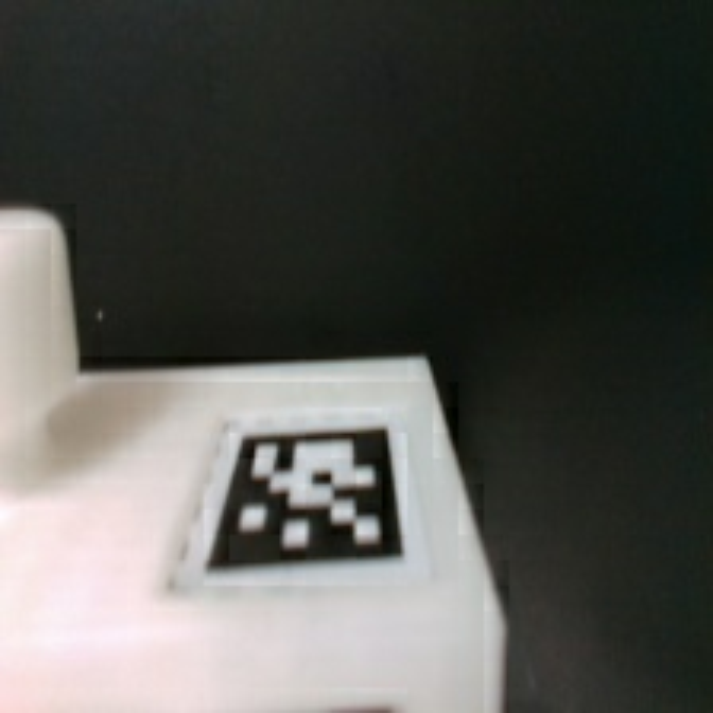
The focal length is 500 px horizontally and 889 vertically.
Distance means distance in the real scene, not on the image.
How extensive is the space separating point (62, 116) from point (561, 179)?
0.294ft

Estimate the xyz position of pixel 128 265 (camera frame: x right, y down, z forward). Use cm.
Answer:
(-4.3, -0.9, 9.4)

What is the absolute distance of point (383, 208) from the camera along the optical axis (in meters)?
0.092

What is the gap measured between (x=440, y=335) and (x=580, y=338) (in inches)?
1.04

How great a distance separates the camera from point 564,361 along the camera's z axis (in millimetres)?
96

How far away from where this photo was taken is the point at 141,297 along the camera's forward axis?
0.095 metres

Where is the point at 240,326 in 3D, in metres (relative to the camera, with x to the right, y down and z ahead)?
(-0.023, -0.003, 0.096)

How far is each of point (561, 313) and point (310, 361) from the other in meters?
0.048

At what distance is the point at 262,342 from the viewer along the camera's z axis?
9.6 cm

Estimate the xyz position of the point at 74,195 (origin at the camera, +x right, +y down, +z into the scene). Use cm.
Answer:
(-5.2, -1.6, 9.2)

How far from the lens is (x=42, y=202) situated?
92mm

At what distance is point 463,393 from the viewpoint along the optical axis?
0.320 feet

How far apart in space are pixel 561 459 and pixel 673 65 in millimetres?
44

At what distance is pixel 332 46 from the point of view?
87 millimetres

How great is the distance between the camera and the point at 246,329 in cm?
9.6

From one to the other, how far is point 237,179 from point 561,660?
0.283ft

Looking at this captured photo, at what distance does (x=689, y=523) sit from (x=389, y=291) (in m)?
0.067

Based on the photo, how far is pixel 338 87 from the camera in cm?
8.9
